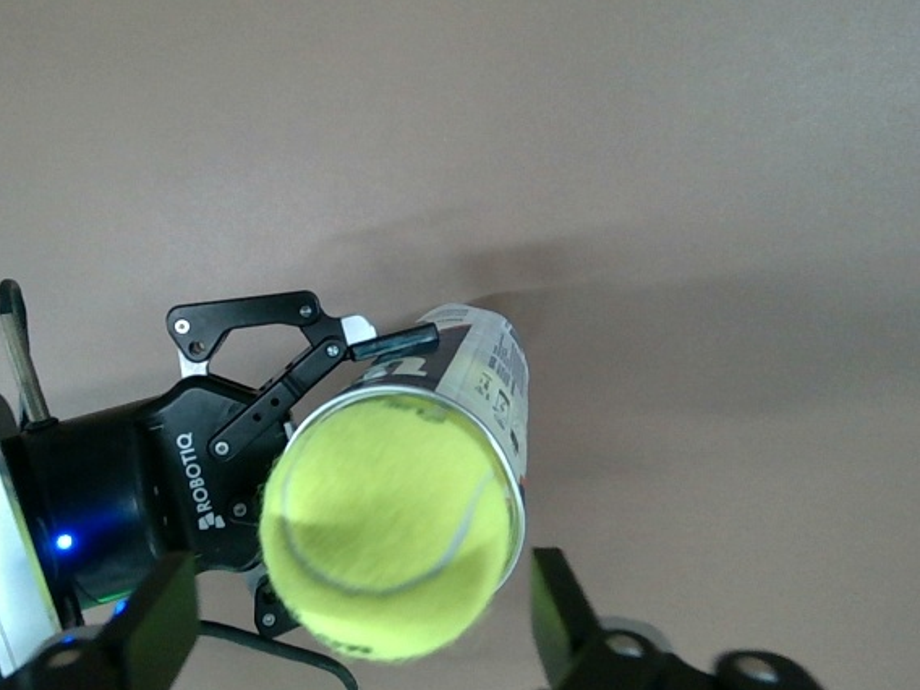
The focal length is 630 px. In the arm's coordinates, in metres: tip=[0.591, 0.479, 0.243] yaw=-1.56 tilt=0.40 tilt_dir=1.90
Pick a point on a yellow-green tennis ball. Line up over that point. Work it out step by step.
Yellow-green tennis ball: at (386, 528)
Going straight down, the gripper lands at: (363, 566)
Error right in the picture ~ 0.007 m
Error up in the picture ~ 0.013 m
Picture right, in the arm's axes = (cos(yaw), sin(yaw)) = (cos(-1.56), sin(-1.56)) = (0.011, -1.000)
Picture up, in the arm's axes = (-sin(yaw), cos(yaw)) = (1.000, 0.011)
Move = error right * picture right + error up * picture up = 0.007 * (0.011, -1.000) + 0.013 * (1.000, 0.011) = (0.013, -0.007) m
New position = tip + move = (0.591, 0.479) + (0.013, -0.007) = (0.604, 0.472) m
Distance to move = sqrt(0.013**2 + (-0.007)**2) = 0.015 m
Lined up before the move (within 0.02 m)? 0.015 < 0.02, so yes
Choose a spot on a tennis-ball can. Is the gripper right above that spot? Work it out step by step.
Tennis-ball can: at (472, 376)
Going straight down, the gripper lands at: (363, 566)
Error right in the picture ~ 0.008 m
Error up in the picture ~ 0.031 m
Picture right, in the arm's axes = (cos(yaw), sin(yaw)) = (cos(-1.56), sin(-1.56)) = (0.011, -1.000)
Picture up, in the arm's axes = (-sin(yaw), cos(yaw)) = (1.000, 0.011)
Move = error right * picture right + error up * picture up = 0.008 * (0.011, -1.000) + 0.031 * (1.000, 0.011) = (0.031, -0.008) m
New position = tip + move = (0.591, 0.479) + (0.031, -0.008) = (0.622, 0.471) m
Distance to move = sqrt(0.031**2 + (-0.008)**2) = 0.032 m
Lined up (within 0.02 m)? 0.032 >= 0.02, so no
